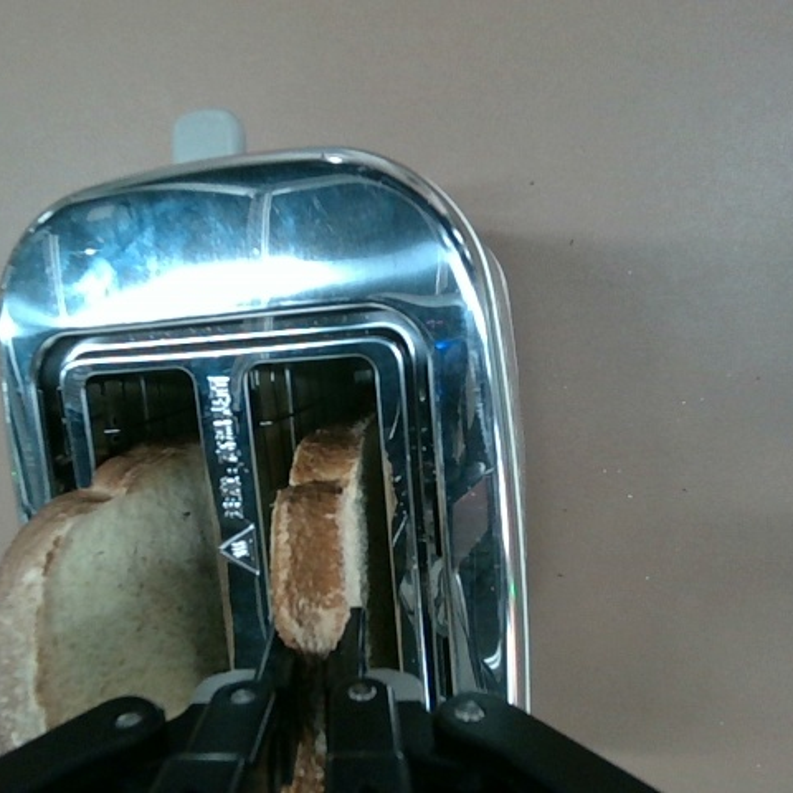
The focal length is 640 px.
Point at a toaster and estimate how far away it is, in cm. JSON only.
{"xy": [240, 304], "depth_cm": 16.8}
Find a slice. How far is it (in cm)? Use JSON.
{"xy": [103, 603], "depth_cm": 16.9}
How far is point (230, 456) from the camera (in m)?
0.178
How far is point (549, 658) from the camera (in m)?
0.354
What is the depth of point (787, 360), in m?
0.304
